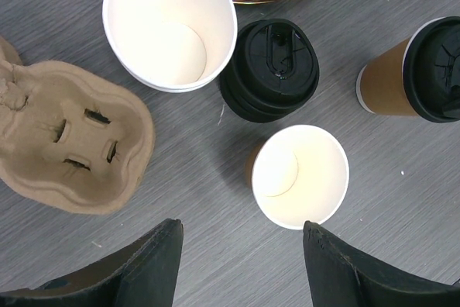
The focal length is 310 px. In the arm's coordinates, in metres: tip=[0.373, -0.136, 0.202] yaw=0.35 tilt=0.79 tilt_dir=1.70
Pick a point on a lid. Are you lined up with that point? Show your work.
Lid: pixel (450, 53)
Where the gripper would land if lowered straight down: (206, 186)
Gap right in the picture ≈ 0.190 m
Gap up in the picture ≈ 0.117 m
Picture right, in the arm's axes = (cos(yaw), sin(yaw)) = (cos(0.35), sin(0.35)) = (0.939, 0.343)
Picture up, in the arm's axes = (-sin(yaw), cos(yaw)) = (-0.343, 0.939)
Move = gap right · picture right + gap up · picture up = 0.190 · (0.939, 0.343) + 0.117 · (-0.343, 0.939) = (0.138, 0.175) m
Target = tip + move = (0.373, -0.136) + (0.138, 0.175) = (0.511, 0.039) m
Length of the move = √(0.138² + 0.175²) = 0.223 m
Lined up (within 0.02 m)? 0.223 ≥ 0.02, so no
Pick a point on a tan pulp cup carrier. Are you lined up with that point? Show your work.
Tan pulp cup carrier: pixel (78, 133)
Where the gripper would land if lowered straight down: (206, 186)
Gap right in the picture ≈ -0.114 m
Gap up in the picture ≈ 0.053 m
Picture right, in the arm's axes = (cos(yaw), sin(yaw)) = (cos(0.35), sin(0.35)) = (0.939, 0.343)
Picture up, in the arm's axes = (-sin(yaw), cos(yaw)) = (-0.343, 0.939)
Move = gap right · picture right + gap up · picture up = -0.114 · (0.939, 0.343) + 0.053 · (-0.343, 0.939) = (-0.125, 0.011) m
Target = tip + move = (0.373, -0.136) + (-0.125, 0.011) = (0.248, -0.125) m
Length of the move = √((-0.125)² + 0.011²) = 0.125 m
Lined up (within 0.02 m)? 0.125 ≥ 0.02, so no
